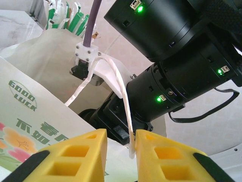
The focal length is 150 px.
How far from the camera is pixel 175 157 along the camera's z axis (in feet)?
0.221

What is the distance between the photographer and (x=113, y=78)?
0.173 m

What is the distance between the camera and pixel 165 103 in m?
0.155

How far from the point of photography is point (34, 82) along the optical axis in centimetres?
13.4

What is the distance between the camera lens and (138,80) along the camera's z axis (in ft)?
0.559

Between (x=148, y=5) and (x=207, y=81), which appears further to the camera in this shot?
(x=207, y=81)

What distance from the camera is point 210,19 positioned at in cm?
10.2

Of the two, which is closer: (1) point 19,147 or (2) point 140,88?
(2) point 140,88

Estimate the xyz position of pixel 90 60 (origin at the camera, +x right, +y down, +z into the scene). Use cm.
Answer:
(-3.3, -3.4, 16.4)

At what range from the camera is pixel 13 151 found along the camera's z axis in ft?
0.753

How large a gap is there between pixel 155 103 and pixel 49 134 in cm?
12.6

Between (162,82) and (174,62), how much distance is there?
23 mm

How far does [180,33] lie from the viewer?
0.108 metres

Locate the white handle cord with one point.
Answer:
[125,101]

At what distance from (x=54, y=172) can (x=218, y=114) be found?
2.137 ft

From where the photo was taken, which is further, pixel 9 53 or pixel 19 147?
pixel 19 147

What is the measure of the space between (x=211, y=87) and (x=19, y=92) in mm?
184

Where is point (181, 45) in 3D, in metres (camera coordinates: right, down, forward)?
(0.047, -0.034, 0.113)
